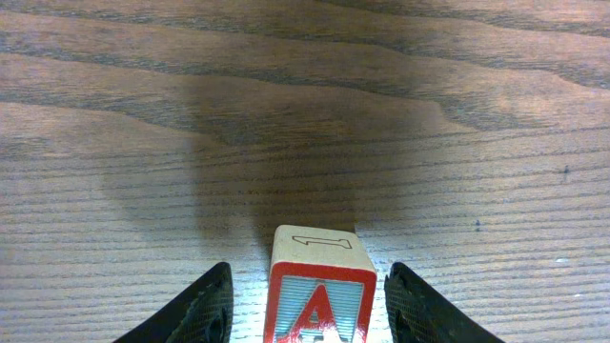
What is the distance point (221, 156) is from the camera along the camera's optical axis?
107mm

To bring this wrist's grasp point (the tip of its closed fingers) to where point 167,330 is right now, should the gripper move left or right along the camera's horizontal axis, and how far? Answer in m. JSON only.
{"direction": "left", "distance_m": 0.025}

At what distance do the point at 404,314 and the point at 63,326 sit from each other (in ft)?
0.40

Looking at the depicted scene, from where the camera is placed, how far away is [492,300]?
0.399 ft

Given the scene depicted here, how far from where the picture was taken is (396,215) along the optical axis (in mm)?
114

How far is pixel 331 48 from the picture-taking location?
103 millimetres

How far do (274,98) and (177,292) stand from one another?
79 millimetres

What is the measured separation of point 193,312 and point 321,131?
6.8 cm

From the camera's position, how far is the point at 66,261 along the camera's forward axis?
11.0 cm

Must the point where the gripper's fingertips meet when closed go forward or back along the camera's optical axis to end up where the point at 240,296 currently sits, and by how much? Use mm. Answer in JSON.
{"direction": "forward", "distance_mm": 20}

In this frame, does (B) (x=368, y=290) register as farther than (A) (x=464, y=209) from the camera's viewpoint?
No

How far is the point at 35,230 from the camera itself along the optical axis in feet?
0.35

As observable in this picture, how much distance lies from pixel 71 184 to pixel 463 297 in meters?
0.15

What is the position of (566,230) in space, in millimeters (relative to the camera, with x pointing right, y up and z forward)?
(100, -23, 119)

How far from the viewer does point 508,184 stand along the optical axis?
4.50 inches

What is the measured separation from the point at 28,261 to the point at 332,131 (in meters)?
0.12

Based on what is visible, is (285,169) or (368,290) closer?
(368,290)

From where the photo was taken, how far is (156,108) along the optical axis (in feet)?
0.34

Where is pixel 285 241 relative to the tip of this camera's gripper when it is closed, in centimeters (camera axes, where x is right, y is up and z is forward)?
(-0.6, 1.2, 0.1)

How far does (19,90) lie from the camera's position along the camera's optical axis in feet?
0.33

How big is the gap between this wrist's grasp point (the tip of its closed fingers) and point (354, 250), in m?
0.02

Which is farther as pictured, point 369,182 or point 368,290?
point 369,182

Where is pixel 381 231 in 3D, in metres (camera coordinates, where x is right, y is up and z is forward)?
(0.027, -0.022, 0.115)

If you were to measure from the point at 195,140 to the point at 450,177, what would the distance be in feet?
0.30

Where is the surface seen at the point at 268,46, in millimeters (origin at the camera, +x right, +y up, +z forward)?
(-13, 42, 102)
